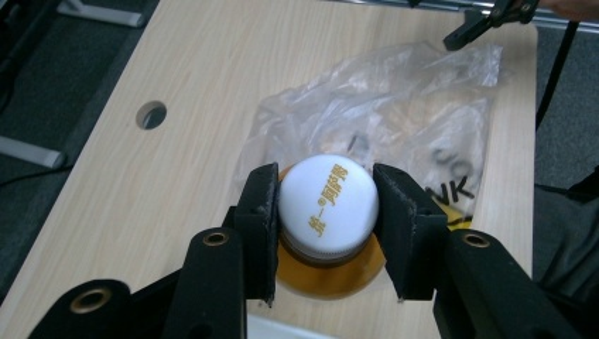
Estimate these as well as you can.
What's the white cap at pixel (x=327, y=198)'s width? Give it in centimetres.
Answer:
About 2.9 centimeters
Need depth of the white cap at pixel (x=327, y=198) from the camera. Give it in centimetres.
Answer:
About 8.8 centimeters
